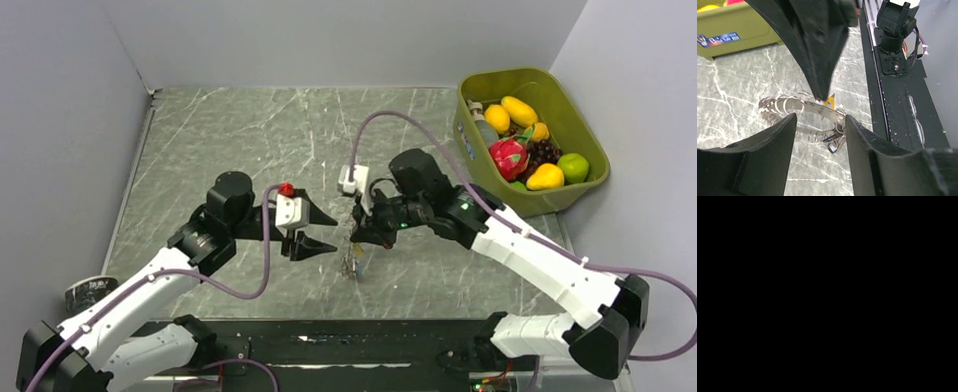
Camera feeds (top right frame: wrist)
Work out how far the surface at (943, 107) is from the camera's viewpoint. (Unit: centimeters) Around 37.8 cm.
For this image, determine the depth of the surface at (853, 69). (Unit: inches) I'd say 18.5 in.
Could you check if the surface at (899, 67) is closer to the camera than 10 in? no
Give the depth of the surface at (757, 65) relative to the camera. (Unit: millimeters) Approximately 519 mm.
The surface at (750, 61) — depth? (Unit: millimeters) That's 534 mm.
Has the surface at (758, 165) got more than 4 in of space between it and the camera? no
